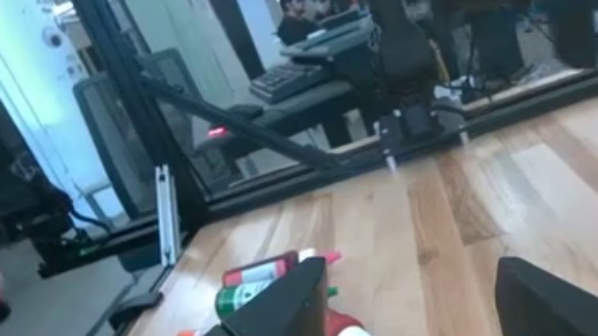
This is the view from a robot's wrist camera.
which one closer to camera, pixel column 287, row 147 or pixel column 391, row 247? Answer: pixel column 391, row 247
Pixel column 232, row 253 and pixel column 109, row 193: which is further from the camera? Answer: pixel column 109, row 193
camera to pixel column 342, row 118 distance pls
Give it in centimetres. Answer: 115.8
